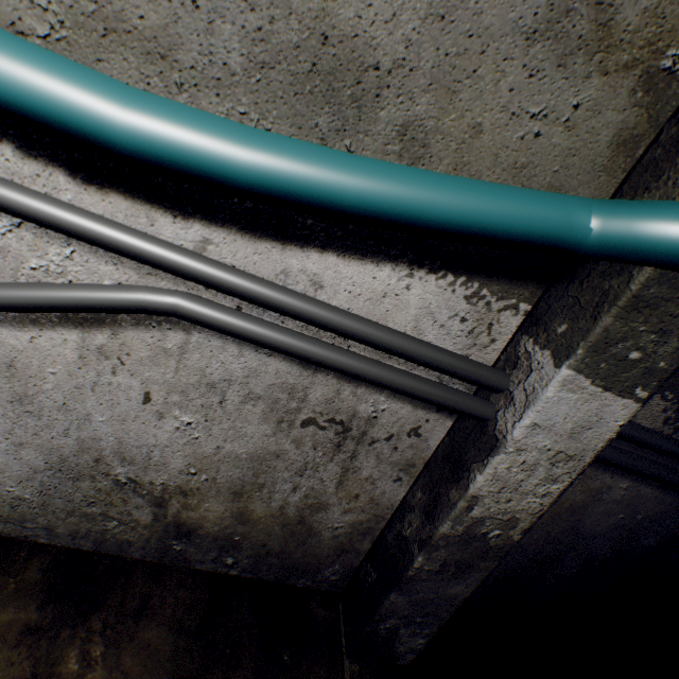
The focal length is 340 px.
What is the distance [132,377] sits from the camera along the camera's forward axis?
948 mm

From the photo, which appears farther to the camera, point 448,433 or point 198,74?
point 448,433

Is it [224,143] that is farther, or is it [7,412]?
[7,412]

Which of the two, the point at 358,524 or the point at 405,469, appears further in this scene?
the point at 358,524

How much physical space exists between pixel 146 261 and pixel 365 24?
65cm

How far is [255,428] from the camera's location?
41.5 inches

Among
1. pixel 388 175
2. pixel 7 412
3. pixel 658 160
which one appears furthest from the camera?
pixel 7 412

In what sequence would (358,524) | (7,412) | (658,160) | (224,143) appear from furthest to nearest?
(358,524) → (7,412) → (658,160) → (224,143)

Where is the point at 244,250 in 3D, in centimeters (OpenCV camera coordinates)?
(-23, -22, 83)

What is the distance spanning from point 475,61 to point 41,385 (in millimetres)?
1323

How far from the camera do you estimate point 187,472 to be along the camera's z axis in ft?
3.61

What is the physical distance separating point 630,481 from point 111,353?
1845 millimetres

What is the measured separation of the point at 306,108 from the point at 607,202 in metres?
0.66

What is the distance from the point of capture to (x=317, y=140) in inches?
29.1

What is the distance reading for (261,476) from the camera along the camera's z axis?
1.13 meters

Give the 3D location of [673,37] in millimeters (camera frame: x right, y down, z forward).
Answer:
(680, -615, 691)

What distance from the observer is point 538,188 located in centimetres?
82

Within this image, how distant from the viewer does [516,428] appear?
34.1 inches

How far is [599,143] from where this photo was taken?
78 centimetres

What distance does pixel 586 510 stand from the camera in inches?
53.4

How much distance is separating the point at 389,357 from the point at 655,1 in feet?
2.99

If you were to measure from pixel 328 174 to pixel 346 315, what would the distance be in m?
0.32

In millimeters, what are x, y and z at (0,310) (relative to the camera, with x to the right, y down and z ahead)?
(-744, -64, 746)
